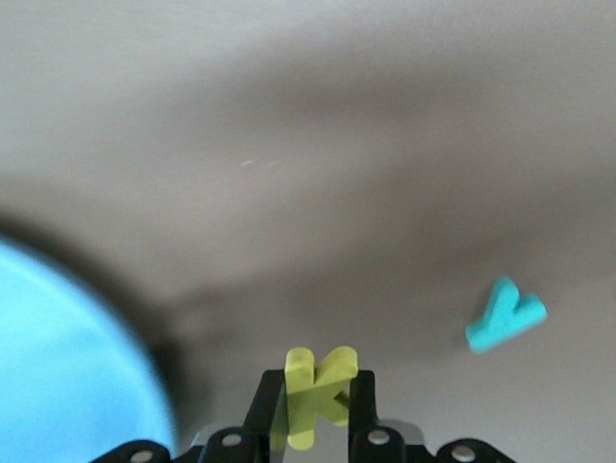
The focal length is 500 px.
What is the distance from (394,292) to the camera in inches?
8.12

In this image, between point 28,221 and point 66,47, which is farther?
point 28,221

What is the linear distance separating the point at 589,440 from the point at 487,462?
16.8 cm

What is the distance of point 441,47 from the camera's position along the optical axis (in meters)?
0.169

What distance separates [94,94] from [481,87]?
0.138 metres

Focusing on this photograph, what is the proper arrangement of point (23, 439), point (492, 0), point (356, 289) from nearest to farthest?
point (492, 0) → point (356, 289) → point (23, 439)

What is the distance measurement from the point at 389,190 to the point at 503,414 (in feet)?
0.404

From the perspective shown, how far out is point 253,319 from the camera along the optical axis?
0.700 feet

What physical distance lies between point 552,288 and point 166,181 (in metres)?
0.161

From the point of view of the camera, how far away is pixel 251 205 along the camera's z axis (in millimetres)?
194

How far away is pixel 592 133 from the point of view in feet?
0.581

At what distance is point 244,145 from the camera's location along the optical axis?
186 millimetres

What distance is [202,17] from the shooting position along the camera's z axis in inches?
6.68

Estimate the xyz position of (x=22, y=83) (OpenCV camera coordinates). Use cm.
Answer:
(-10.0, -5.3, 18.1)

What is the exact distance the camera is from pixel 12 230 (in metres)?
0.203

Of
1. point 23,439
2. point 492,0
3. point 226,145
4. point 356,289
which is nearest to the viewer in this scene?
point 492,0

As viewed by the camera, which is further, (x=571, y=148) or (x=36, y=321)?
(x=36, y=321)

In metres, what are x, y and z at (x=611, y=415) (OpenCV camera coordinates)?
(0.143, 0.087, 0.226)

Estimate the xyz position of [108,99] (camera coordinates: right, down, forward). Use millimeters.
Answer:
(-71, -47, 182)

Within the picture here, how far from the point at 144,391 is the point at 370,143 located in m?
0.127

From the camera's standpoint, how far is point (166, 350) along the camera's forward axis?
0.221 m

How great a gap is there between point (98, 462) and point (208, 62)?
0.126m

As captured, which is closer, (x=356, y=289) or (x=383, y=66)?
(x=383, y=66)
